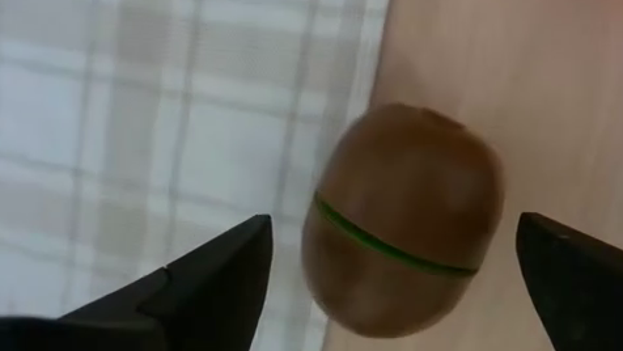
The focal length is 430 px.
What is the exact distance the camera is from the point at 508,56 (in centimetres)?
12.3

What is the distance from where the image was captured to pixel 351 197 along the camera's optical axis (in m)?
0.099

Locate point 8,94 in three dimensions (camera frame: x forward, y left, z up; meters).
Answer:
(0.156, 0.107, 0.029)

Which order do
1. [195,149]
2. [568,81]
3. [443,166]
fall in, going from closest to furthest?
[443,166], [568,81], [195,149]

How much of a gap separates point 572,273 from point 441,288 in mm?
34

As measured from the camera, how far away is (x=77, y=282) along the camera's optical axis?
16.0 cm

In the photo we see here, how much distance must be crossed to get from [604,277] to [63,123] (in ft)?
0.538

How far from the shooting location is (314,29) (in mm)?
130

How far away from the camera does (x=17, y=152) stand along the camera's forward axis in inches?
6.25

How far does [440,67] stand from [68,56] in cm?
12.5

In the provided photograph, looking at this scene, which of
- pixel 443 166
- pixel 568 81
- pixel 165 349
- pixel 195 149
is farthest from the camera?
pixel 195 149

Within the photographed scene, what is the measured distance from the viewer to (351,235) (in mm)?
99

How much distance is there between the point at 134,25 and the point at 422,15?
0.308 ft

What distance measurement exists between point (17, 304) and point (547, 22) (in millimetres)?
208

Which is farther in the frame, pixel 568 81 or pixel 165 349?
pixel 568 81

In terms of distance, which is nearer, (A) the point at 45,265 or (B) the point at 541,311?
(B) the point at 541,311

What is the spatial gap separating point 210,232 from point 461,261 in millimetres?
85

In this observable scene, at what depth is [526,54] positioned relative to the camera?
0.122 m

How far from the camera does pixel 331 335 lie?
0.476ft

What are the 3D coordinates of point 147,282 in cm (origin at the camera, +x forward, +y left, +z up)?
(7.3, 2.7, -1.8)

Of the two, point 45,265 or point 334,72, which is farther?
point 45,265

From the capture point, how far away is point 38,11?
14.9cm

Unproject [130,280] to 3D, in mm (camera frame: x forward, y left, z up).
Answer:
(156, 64, -37)
